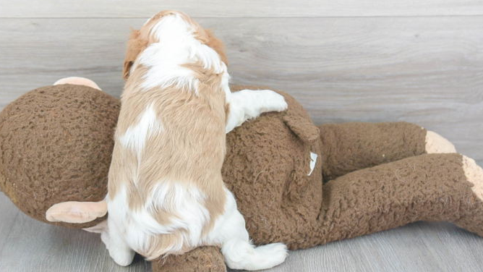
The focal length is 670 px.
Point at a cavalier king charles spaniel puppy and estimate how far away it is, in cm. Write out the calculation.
Location: (175, 152)
Edges: (168, 254), (181, 13)
Size in the image = √((181 − 168)² + (254 − 13)²) = 241 px
Real size ≈ 26.1 cm
Distance from the camera = focal length × real size / size in the image = 670 × 26.1 / 241 = 72.6 cm
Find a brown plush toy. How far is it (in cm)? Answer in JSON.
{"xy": [257, 172], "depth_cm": 78.5}
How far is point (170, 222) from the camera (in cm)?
70.6
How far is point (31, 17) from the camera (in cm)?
94.1
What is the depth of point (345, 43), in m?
0.949
